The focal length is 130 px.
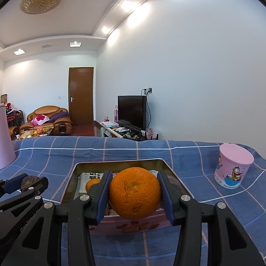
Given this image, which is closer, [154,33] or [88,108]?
[154,33]

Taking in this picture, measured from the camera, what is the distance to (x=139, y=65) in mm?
1779

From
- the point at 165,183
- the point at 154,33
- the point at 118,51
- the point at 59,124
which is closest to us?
the point at 165,183

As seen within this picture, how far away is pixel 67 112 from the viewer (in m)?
3.32

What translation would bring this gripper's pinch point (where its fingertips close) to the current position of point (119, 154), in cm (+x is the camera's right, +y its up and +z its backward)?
(-3.7, -1.2, -20.1)

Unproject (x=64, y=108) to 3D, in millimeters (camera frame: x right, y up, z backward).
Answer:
(-2157, 784, -3488)

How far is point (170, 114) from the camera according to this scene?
1.36m

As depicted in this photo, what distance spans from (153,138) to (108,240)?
4.328 feet

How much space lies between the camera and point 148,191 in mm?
86

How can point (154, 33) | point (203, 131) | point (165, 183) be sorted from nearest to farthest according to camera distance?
point (165, 183)
point (203, 131)
point (154, 33)

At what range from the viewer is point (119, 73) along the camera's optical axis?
2.38 m

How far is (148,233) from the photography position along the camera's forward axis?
0.14 m

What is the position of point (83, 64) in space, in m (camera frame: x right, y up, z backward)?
(-1.734, 2.419, -3.719)

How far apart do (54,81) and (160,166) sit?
4.45 meters

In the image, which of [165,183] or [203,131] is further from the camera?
[203,131]

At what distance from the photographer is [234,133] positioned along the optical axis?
2.454 ft

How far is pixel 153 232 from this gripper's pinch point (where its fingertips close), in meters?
0.11

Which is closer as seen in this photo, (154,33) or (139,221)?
(139,221)

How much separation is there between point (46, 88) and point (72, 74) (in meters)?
1.02

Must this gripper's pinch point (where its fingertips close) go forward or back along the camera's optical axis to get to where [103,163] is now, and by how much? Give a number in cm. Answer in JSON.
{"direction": "forward", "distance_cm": 14.0}

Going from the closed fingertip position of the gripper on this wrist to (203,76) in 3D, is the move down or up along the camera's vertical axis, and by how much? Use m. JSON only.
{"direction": "up", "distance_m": 0.573}

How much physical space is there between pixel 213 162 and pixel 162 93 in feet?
4.20

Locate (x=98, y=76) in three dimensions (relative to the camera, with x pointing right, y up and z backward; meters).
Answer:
(-1.092, 1.822, -3.674)

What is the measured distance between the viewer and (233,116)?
0.75m

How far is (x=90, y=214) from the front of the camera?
0.197ft

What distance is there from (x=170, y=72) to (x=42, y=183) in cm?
148.2

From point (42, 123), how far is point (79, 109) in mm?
1547
